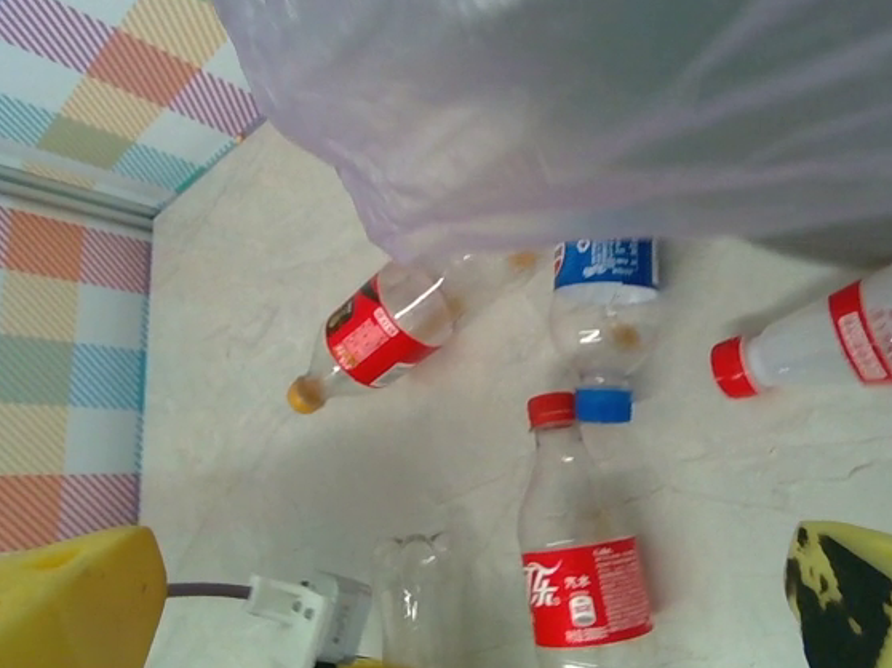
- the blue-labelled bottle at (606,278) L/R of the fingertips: Right.
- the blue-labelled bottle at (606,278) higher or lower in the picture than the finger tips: Higher.
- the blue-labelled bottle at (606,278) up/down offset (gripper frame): Down: 2.1 in.
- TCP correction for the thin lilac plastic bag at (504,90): Right: 0.1 in, up: 2.5 in.
